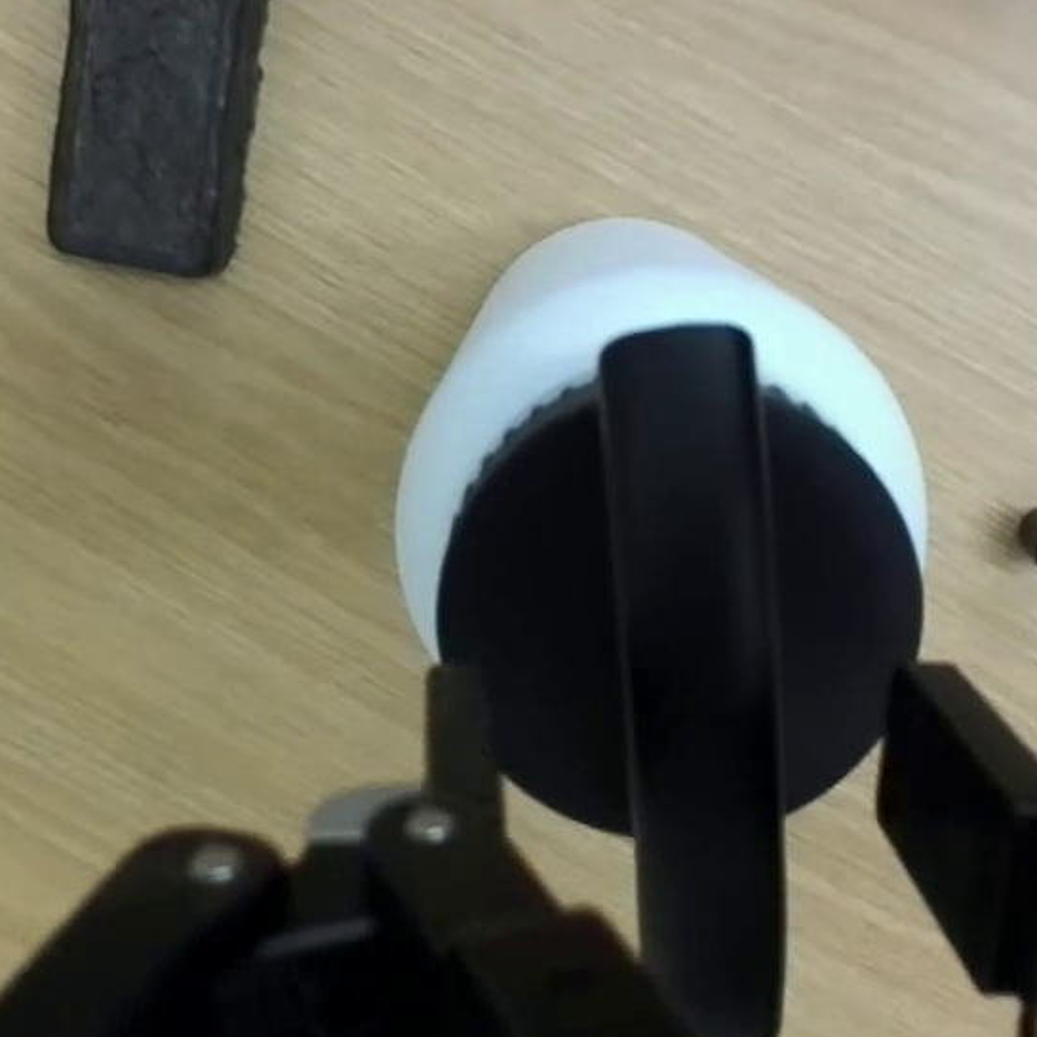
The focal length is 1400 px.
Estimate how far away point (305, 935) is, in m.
0.116
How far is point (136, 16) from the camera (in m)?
0.382
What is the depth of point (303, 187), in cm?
41.5
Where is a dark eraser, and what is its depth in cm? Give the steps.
Pixel: (145, 137)
Opposite edges: (65, 75), (256, 94)
Span in pixels = √((256 − 65)² + (94 − 75)²) = 192 px
Physical span ≈ 5.3 cm
Depth = focal length × physical span ÷ span in pixels = 1400 × 5.3 ÷ 192 = 38.6 cm
